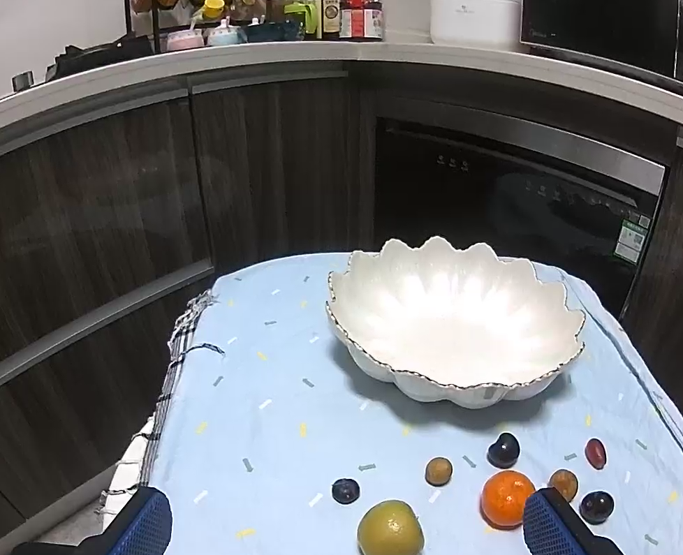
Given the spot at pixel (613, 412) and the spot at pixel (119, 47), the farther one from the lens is the spot at pixel (119, 47).
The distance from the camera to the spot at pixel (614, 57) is 0.623m.
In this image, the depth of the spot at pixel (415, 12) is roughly 0.937m.
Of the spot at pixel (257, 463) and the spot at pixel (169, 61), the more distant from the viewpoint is the spot at pixel (169, 61).
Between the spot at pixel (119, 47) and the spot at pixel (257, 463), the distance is 0.798m.
